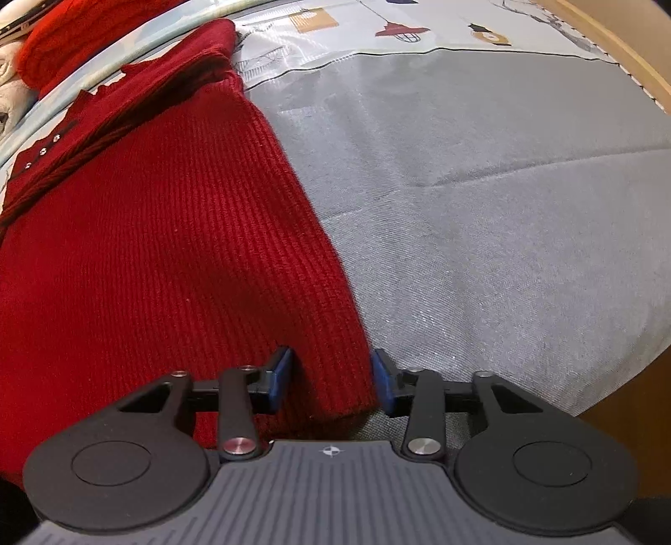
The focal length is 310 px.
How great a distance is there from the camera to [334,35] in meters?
0.314

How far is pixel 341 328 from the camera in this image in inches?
5.54

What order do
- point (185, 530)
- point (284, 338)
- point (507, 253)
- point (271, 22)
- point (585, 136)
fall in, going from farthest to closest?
point (271, 22), point (585, 136), point (507, 253), point (284, 338), point (185, 530)

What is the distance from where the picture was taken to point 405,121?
0.232m

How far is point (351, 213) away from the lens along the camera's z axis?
0.203 metres

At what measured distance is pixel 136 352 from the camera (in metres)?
0.156

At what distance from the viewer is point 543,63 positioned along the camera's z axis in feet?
0.866

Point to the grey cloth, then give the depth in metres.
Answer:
(503, 209), 0.193 metres

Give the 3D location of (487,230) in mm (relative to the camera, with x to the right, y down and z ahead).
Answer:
(101, -33, 188)

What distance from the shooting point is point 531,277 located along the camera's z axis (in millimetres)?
173

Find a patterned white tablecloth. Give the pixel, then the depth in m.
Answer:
[419, 29], 0.307 m

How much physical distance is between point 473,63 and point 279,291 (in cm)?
33.1

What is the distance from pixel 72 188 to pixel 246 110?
0.746 feet

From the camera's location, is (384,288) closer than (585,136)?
Yes

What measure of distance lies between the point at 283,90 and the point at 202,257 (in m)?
0.194

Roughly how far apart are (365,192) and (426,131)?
83 millimetres

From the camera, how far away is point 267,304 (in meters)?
0.150

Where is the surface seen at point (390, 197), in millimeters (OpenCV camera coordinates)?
(37, -57, 205)

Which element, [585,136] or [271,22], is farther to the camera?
[271,22]
